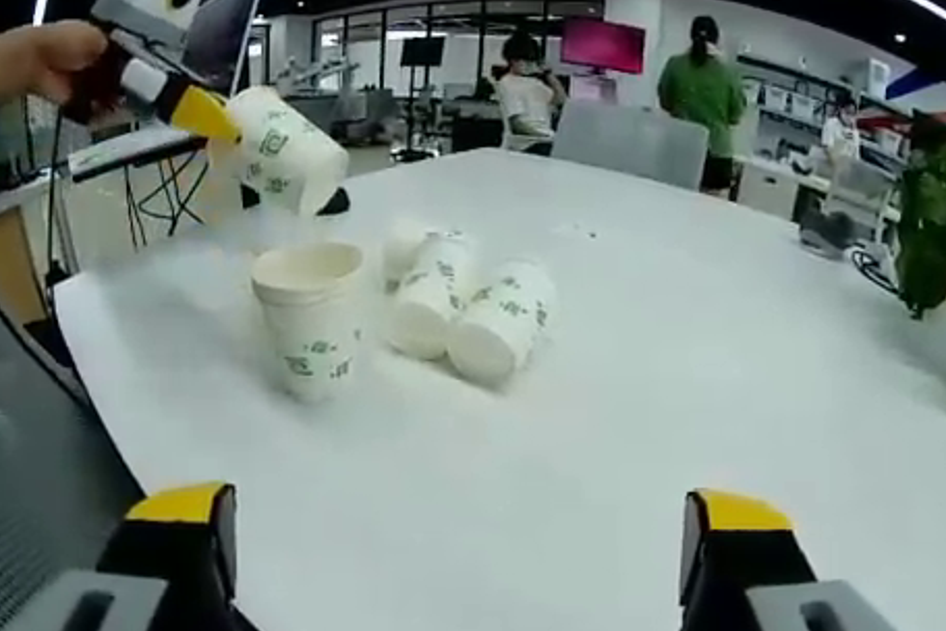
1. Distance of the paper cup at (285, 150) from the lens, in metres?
0.252m
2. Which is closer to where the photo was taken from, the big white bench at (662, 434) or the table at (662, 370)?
the big white bench
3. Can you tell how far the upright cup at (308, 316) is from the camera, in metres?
0.244m
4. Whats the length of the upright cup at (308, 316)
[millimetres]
106mm
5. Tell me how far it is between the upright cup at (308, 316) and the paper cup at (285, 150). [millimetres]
105mm
